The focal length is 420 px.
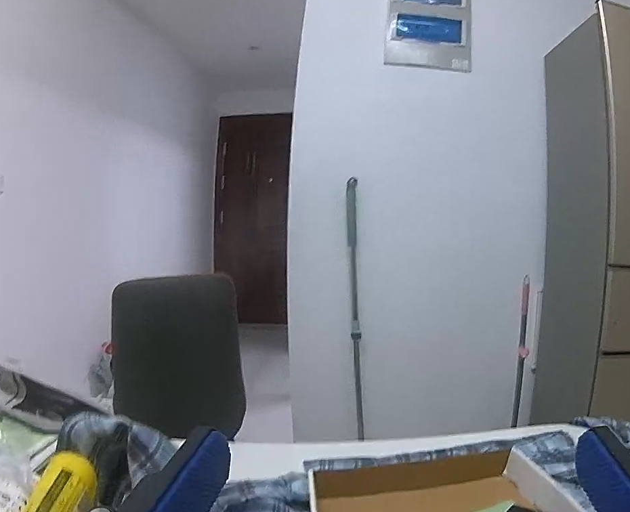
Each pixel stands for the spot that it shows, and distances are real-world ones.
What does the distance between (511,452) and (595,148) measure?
0.990 m

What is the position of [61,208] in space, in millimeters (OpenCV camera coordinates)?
(-1339, -281, 1885)

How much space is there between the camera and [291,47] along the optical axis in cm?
308.6

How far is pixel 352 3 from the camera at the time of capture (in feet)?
4.664

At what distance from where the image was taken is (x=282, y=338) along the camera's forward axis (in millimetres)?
3938

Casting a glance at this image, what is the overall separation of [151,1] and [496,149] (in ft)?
7.327

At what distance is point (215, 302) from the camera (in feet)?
3.559

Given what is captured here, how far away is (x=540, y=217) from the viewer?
4.561ft

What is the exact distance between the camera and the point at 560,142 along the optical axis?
1.230 m

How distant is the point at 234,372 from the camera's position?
1.183 m

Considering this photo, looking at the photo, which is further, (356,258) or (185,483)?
(356,258)

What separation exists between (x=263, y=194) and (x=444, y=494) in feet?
12.812

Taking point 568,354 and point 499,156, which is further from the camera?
point 499,156

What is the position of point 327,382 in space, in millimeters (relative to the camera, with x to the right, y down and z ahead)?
(39, 469, 1509)

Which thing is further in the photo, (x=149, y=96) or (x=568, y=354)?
(x=149, y=96)

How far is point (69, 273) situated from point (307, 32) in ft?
5.389

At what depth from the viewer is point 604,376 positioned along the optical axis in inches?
36.37

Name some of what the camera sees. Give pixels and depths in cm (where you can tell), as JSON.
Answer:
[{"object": "mop", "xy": [355, 305], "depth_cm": 146.8}, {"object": "open cardboard box", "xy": [534, 469], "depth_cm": 35.6}, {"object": "yellow bottle", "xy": [59, 492]}, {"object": "dark chair", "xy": [175, 353], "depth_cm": 105.2}]
